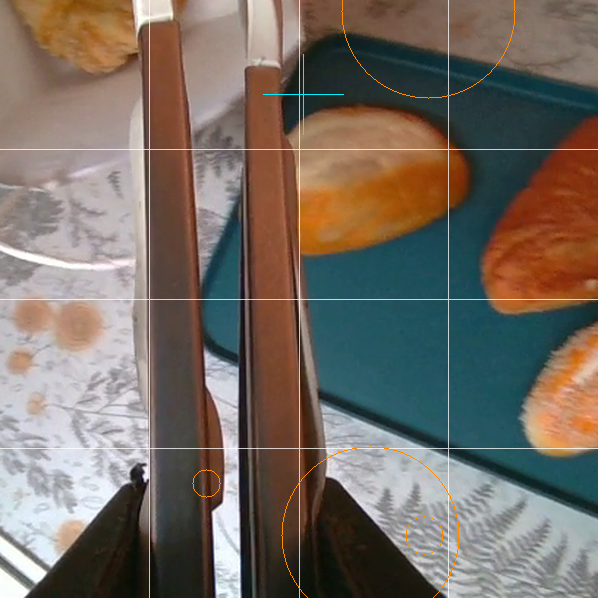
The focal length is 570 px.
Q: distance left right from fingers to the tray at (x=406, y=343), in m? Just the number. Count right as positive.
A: 0.126
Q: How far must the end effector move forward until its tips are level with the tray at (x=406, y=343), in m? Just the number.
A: 0.267
